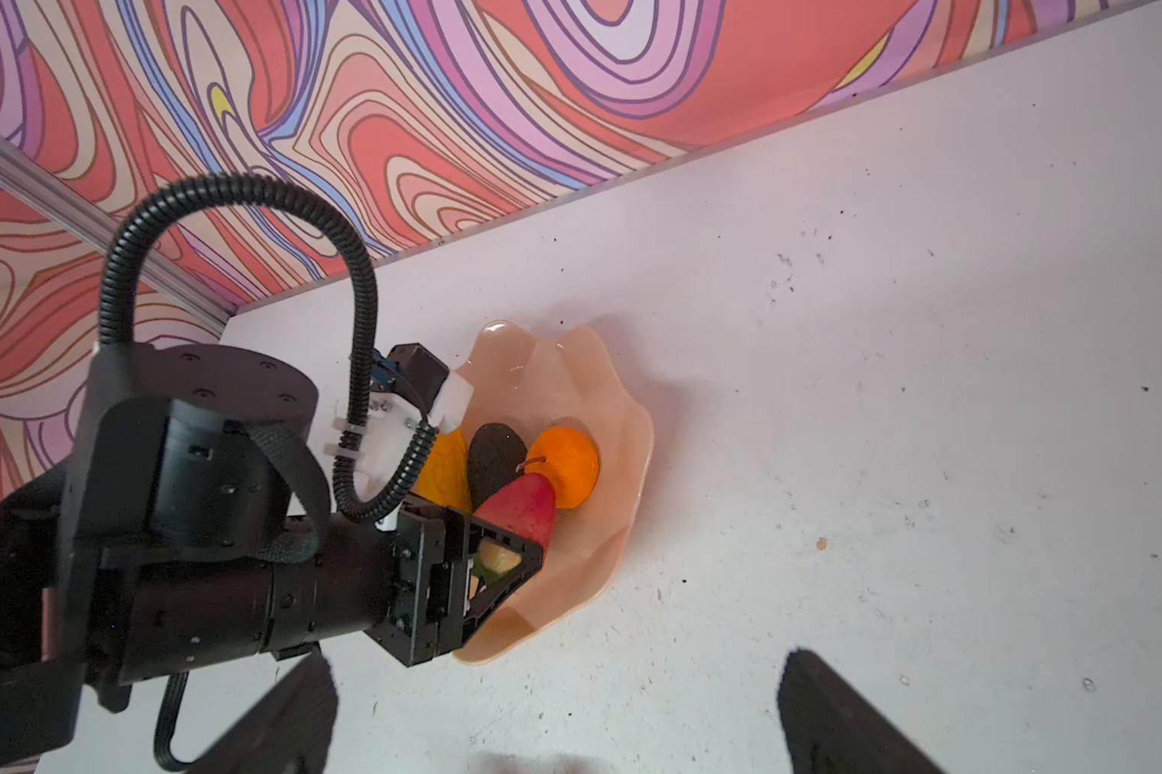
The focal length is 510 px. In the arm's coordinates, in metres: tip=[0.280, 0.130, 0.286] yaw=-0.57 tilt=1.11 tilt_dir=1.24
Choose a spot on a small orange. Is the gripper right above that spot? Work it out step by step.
Small orange: pixel (560, 455)
Going straight down, the gripper lands at: (744, 726)
Offset right in the image ~ -0.092 m
Offset up in the image ~ 0.161 m
Image right, in the arm's axes = (cos(yaw), sin(yaw)) = (cos(-0.57), sin(-0.57)) = (0.842, -0.540)
Image up, in the arm's axes = (-sin(yaw), cos(yaw)) = (0.540, 0.842)
Move = offset right * image right + offset up * image up = -0.092 * (0.842, -0.540) + 0.161 * (0.540, 0.842) = (0.009, 0.185) m
Goal = tip + move = (0.280, 0.130) + (0.009, 0.185) = (0.289, 0.315) m
Length of the move = sqrt(0.009**2 + 0.185**2) = 0.185 m
Lined up (within 0.02 m)? 0.185 >= 0.02, so no
